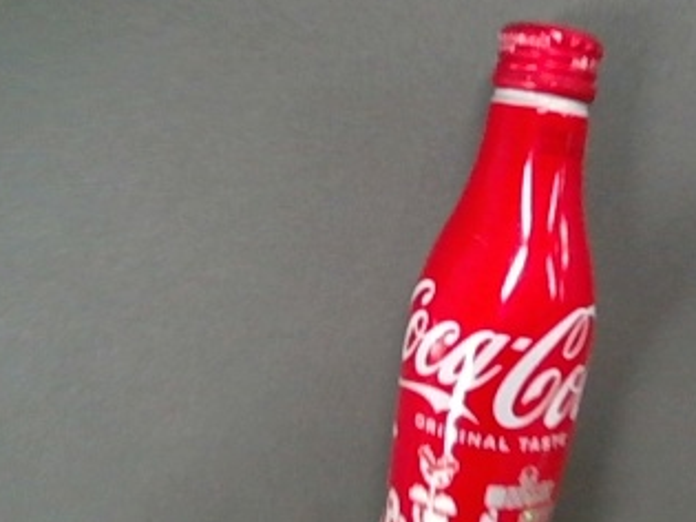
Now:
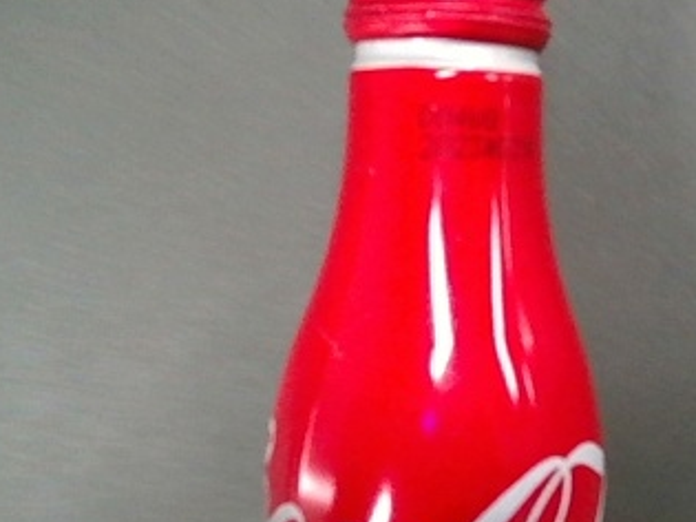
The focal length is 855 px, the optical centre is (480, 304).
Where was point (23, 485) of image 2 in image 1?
[122, 284]
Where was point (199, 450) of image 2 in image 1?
[245, 271]
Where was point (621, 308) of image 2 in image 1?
hidden
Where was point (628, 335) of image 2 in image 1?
hidden
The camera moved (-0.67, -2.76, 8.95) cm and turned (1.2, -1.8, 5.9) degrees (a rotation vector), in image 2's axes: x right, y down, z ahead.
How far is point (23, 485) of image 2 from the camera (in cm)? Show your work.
In image 1: (122, 284)
Lens distortion: small
Without the rotation = (122, 284) rotated by (-1.2, 1.8, -5.9) degrees = (154, 337)
Parallax in y = 337 − 485 = -148 px
Pixels from centre = 337 − 304 = 33 px
Depth = (focal length × move down − pixels from centre × move ahead) / parallax = (855 × (-2.76) − 33 × 8.95) / (-148) = (-2359.8 − 295.35) / (-148) = -2655.15 / (-148) = 17.9 cm
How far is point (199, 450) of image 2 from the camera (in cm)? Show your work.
In image 1: (245, 271)
Lens distortion: small
Without the rotation = (245, 271) rotated by (-1.2, 1.8, -5.9) degrees = (272, 312)
Parallax in y = 312 − 450 = -138 px
Pixels from centre = 312 − 304 = 8 px
Depth = (focal length × move down − pixels from centre × move ahead) / parallax = (855 × (-2.76) − 8 × 8.95) / (-138) = (-2359.8 − 71.6) / (-138) = -2431.4 / (-138) = 17.6 cm
